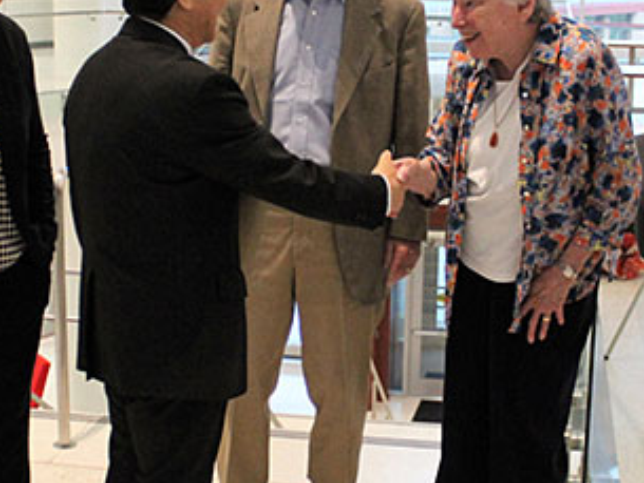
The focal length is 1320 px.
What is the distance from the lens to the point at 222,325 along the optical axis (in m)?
2.52

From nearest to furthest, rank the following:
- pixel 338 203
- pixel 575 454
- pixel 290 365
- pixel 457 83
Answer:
pixel 338 203 → pixel 457 83 → pixel 575 454 → pixel 290 365

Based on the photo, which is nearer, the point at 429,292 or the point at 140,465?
the point at 140,465

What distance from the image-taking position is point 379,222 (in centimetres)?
266

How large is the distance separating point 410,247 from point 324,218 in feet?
2.67

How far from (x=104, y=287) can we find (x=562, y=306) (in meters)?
1.05

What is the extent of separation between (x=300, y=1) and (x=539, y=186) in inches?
31.5

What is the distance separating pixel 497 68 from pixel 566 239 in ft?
1.35

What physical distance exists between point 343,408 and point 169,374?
957 millimetres

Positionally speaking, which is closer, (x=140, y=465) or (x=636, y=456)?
(x=140, y=465)

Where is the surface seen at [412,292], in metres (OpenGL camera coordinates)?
(0.39, -0.22, -5.69)

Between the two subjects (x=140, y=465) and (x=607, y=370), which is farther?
(x=607, y=370)

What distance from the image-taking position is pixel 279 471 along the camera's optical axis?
13.4 ft

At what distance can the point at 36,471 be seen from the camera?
405cm

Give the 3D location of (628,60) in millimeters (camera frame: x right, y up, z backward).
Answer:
(2494, 1480, -10880)

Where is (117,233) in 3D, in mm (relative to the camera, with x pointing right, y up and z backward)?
(-384, 16, -2469)

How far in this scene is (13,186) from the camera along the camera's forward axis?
3.07 m

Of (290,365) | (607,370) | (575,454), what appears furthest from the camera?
(290,365)

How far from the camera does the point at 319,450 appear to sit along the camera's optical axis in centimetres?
342

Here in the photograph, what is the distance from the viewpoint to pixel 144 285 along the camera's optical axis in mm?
2474

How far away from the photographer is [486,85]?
3004 millimetres

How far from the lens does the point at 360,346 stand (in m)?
3.37

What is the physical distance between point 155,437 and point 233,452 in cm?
93
